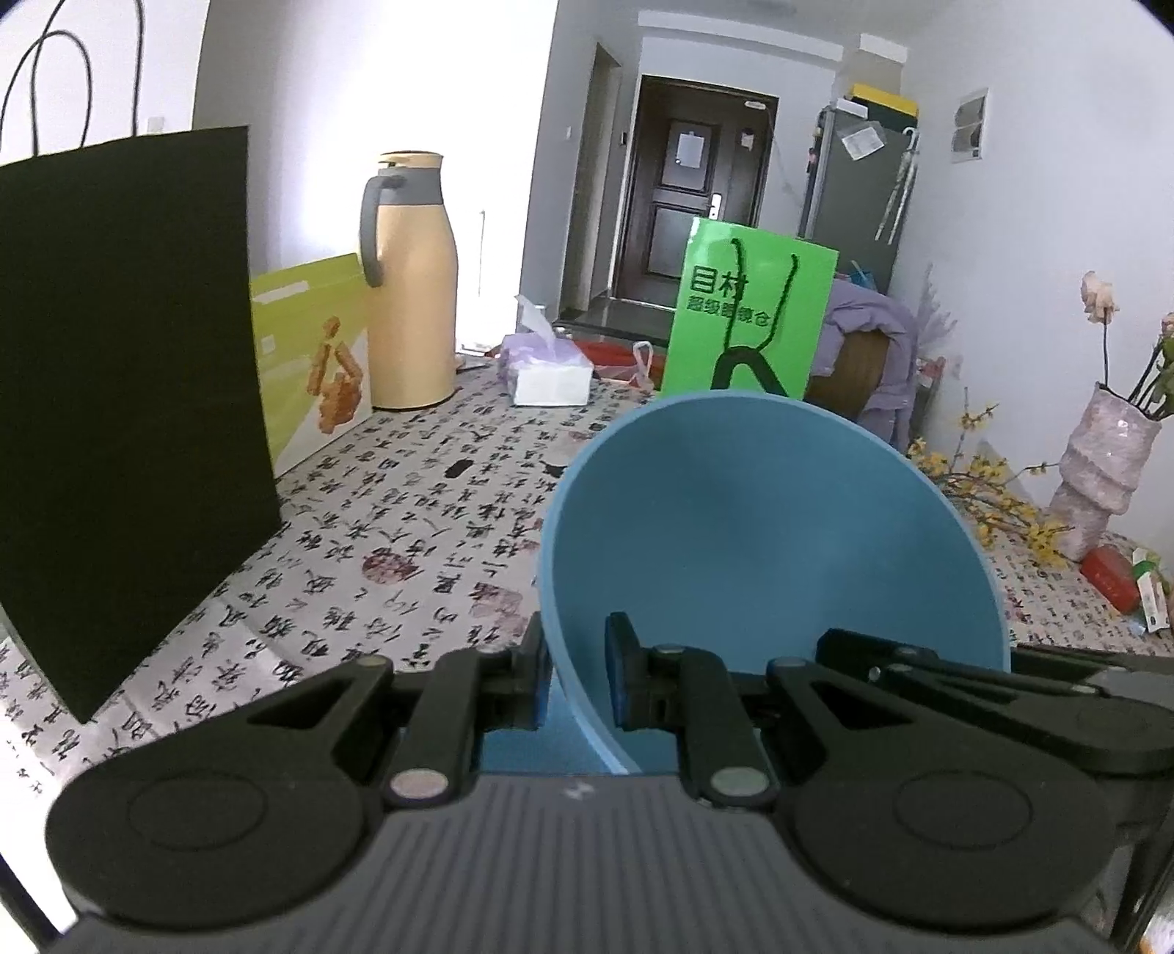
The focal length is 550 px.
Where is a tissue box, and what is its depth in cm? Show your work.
Position in the image: (544, 376)
Endpoints: (501, 369), (593, 369)
Span in pixels = 593 − 501 = 92 px
Real span ≈ 12.8 cm
Depth = focal length × real span / span in pixels = 550 × 12.8 / 92 = 76.5 cm
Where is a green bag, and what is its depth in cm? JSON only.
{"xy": [756, 289], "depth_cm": 60.7}
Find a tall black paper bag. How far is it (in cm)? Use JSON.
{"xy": [136, 478], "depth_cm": 27.9}
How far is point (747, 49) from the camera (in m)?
3.595
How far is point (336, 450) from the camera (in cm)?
58.3
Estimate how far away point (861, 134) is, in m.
2.408
